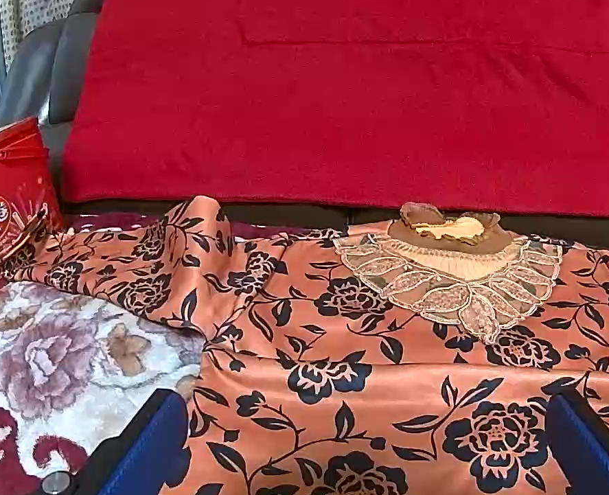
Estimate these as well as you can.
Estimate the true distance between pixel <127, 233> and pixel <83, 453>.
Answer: That's roughly 34.9 centimeters.
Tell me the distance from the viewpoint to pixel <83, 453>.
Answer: Pixel <83, 453> sits about 28.8 centimeters away.
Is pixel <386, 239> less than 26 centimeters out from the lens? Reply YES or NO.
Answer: NO
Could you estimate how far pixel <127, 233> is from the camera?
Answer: 57.3 centimeters from the camera.
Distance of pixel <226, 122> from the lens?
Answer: Depth: 63.6 centimeters.
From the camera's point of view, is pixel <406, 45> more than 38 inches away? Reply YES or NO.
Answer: NO
